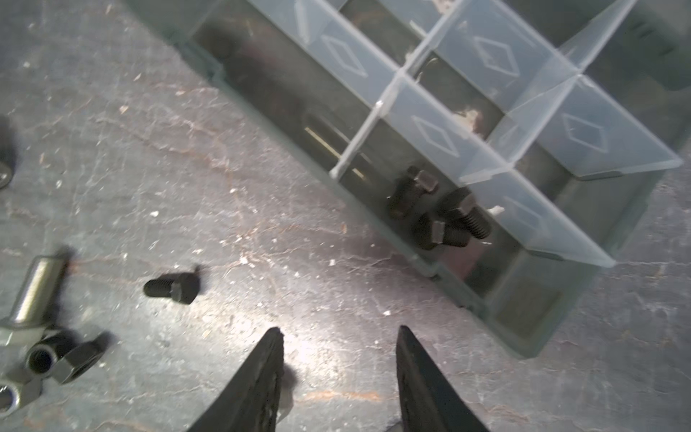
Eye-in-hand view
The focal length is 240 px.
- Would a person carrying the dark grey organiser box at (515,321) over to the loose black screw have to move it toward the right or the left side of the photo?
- left
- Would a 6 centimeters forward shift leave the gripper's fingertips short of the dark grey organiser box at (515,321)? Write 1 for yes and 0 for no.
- 0
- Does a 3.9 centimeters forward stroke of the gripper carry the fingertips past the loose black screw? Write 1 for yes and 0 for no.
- 0
